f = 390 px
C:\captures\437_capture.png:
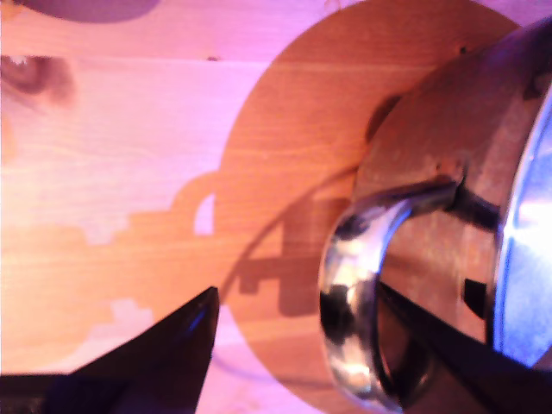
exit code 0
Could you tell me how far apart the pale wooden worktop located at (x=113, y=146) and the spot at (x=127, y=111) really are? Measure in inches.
The distance of the pale wooden worktop located at (x=113, y=146) from the spot at (x=127, y=111) is about 0.7 inches.
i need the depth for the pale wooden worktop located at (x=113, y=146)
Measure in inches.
The camera depth at the pale wooden worktop located at (x=113, y=146) is 7.0 inches.
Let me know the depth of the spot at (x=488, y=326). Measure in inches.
The camera is separated from the spot at (x=488, y=326) by 3.9 inches.
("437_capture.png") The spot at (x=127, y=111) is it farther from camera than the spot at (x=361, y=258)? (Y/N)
Y.
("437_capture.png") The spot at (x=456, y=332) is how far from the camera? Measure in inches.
The camera is separated from the spot at (x=456, y=332) by 3.7 inches.
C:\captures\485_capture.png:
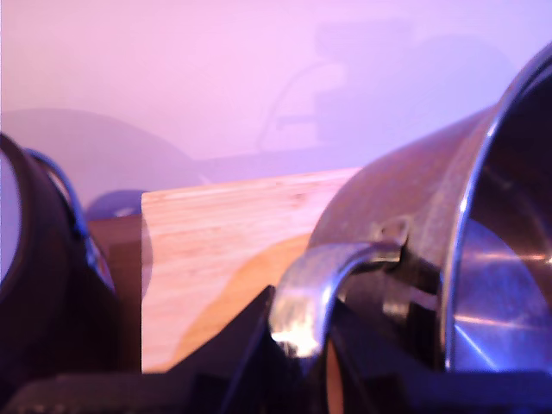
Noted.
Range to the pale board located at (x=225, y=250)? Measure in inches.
From the viewpoint of this photo, the pale board located at (x=225, y=250) is 13.4 inches away.
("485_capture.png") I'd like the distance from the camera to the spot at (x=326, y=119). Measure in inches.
The estimated depth of the spot at (x=326, y=119) from the camera is 19.6 inches.
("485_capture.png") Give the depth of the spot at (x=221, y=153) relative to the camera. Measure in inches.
By my estimate, the spot at (x=221, y=153) is 19.6 inches from the camera.
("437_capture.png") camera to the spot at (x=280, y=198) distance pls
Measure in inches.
The camera sees the spot at (x=280, y=198) at a depth of 7.8 inches.
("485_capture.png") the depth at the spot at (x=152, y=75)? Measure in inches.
The range from the camera to the spot at (x=152, y=75) is 15.8 inches.
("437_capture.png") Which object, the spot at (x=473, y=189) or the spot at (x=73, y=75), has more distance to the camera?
Checking the spot at (x=473, y=189) against the spot at (x=73, y=75), the farther from the camera turns out to be the spot at (x=73, y=75).
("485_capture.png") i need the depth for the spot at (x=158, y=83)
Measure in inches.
From where the picture was taken, the spot at (x=158, y=83) is about 16.1 inches away.
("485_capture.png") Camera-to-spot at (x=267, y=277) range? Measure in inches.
Seen from the camera, the spot at (x=267, y=277) lies at a depth of 12.9 inches.
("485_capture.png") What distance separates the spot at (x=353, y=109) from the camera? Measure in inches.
The distance from the camera to the spot at (x=353, y=109) is 19.6 inches.
